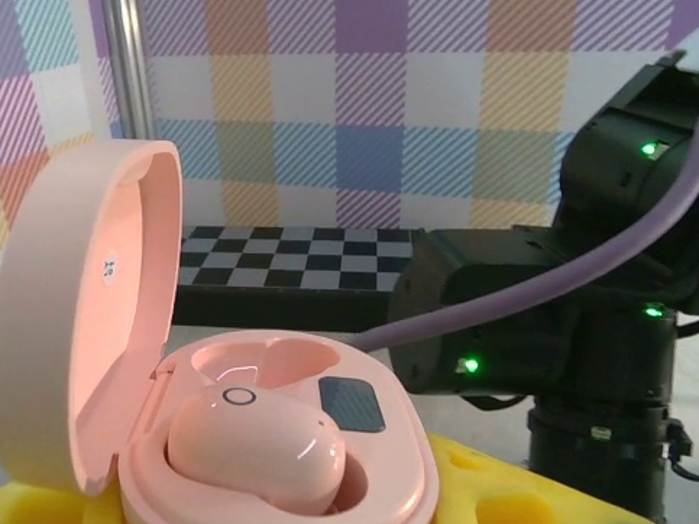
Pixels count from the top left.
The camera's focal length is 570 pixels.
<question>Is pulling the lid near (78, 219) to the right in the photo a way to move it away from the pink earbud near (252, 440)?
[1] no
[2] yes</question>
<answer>[1]</answer>
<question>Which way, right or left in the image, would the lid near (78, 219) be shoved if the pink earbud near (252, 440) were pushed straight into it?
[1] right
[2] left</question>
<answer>[2]</answer>
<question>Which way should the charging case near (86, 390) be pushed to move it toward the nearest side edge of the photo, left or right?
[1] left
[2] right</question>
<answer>[1]</answer>
